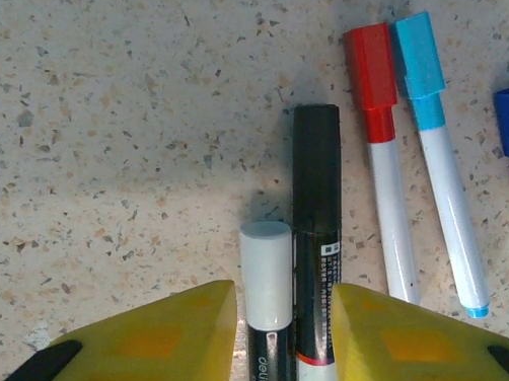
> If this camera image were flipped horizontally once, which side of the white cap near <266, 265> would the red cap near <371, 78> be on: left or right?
left
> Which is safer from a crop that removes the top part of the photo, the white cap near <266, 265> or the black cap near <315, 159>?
the white cap
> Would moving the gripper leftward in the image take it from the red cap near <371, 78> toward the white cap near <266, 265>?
yes
